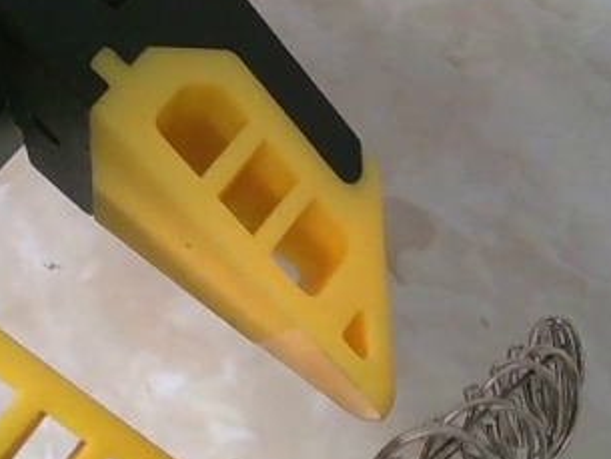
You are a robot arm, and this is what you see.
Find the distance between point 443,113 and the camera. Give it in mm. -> 308
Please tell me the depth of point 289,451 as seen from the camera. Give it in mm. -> 259
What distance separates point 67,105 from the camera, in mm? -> 101
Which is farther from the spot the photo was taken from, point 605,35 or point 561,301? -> point 605,35
